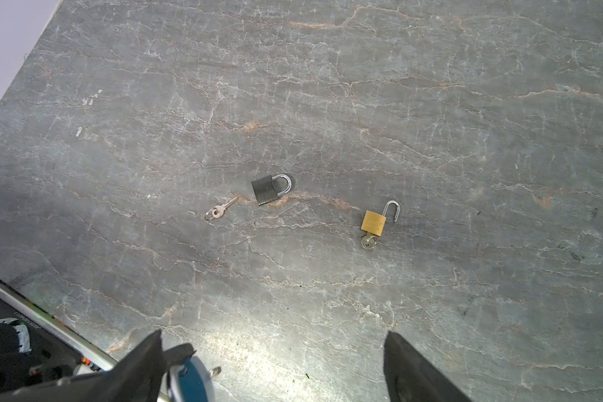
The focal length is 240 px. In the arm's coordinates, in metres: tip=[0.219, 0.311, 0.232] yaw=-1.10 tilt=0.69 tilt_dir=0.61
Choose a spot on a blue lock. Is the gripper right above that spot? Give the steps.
Blue lock: pixel (194, 387)
Going straight down, the gripper lands at: (290, 290)
Gap right in the picture ≈ -0.035 m
Gap up in the picture ≈ -0.019 m
Picture right, in the arm's axes = (cos(yaw), sin(yaw)) = (cos(-1.10), sin(-1.10)) = (0.454, -0.891)
Picture up, in the arm's axes = (-sin(yaw), cos(yaw)) = (0.891, 0.454)
Move = gap right · picture right + gap up · picture up = -0.035 · (0.454, -0.891) + (-0.019) · (0.891, 0.454) = (-0.033, 0.023) m
New position = tip + move = (0.219, 0.311) + (-0.033, 0.023) = (0.186, 0.334) m
Length of the move = √((-0.033)² + 0.023²) = 0.040 m
Lined up (within 0.02 m)? 0.040 ≥ 0.02, so no
